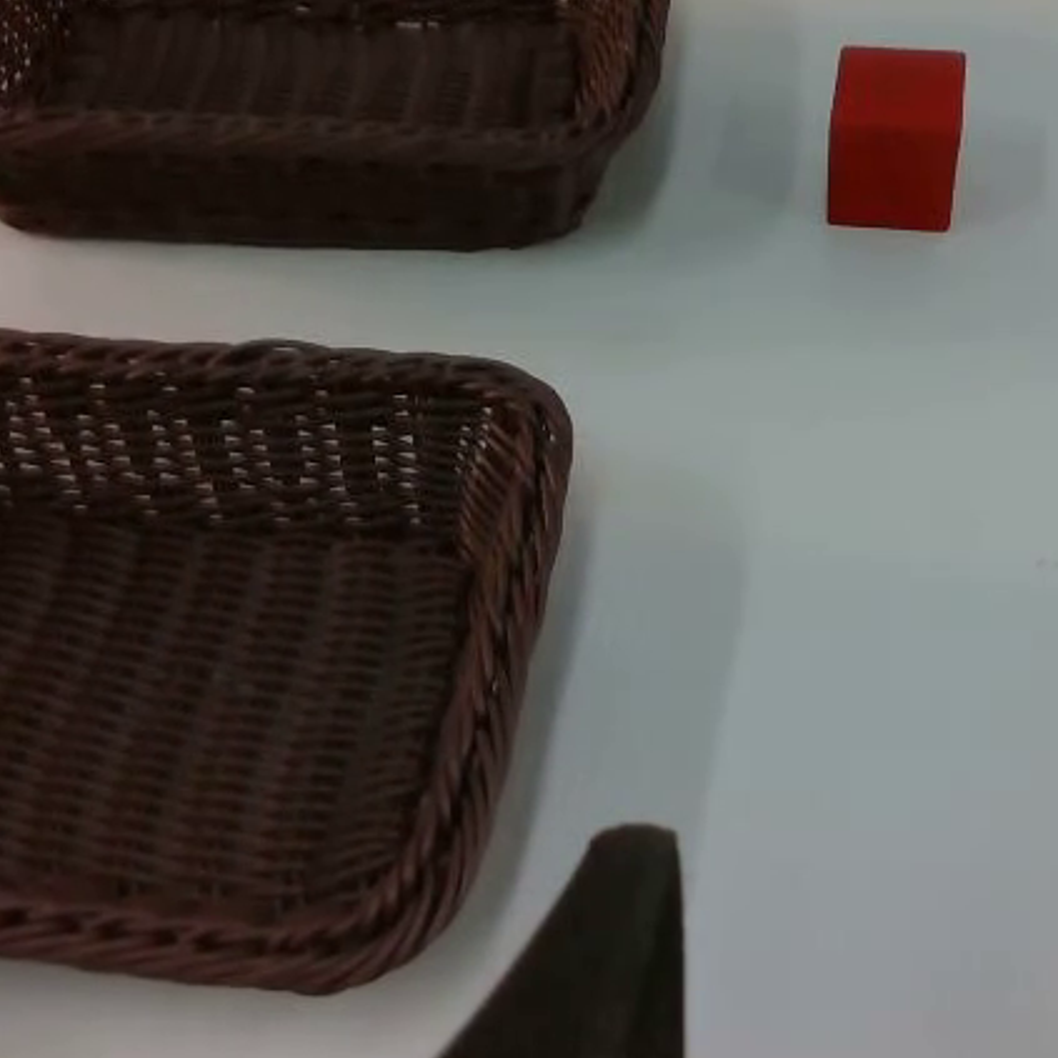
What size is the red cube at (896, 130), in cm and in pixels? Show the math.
True span: about 6.6 cm
Edge pixels: (890, 226), (901, 51)
Span in pixels = sqrt((901 - 890)^2 + (226 - 51)^2) = 175 px
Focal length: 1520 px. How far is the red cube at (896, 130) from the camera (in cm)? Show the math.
Distance = focal length * true span / span in pixels = 1520 * 6.6 / 175 = 57.3 cm
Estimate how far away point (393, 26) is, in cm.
67.0
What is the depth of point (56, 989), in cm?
40.6
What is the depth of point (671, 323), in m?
0.567
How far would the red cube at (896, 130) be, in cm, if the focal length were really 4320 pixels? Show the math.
Distance = focal length * true span / span in pixels = 4320 * 6.6 / 175 = 162.9 cm
